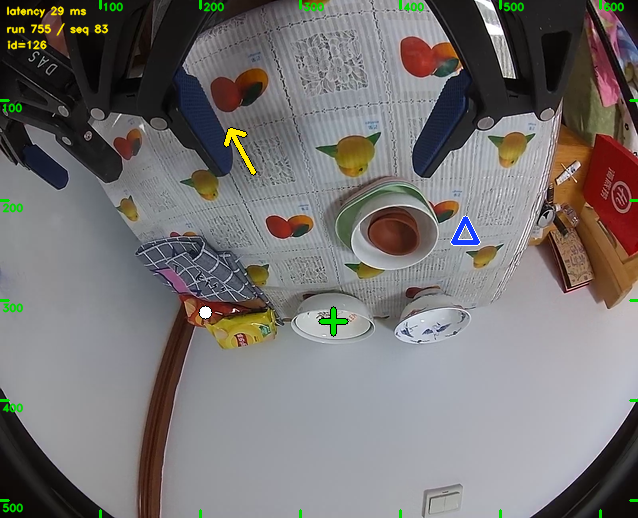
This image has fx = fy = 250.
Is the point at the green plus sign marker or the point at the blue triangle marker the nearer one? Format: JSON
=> {"result": "point at the blue triangle marker"}
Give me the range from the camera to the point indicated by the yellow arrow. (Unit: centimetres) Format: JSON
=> {"result_cm": 30.3}
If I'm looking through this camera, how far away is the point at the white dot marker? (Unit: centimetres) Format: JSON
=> {"result_cm": 59.3}
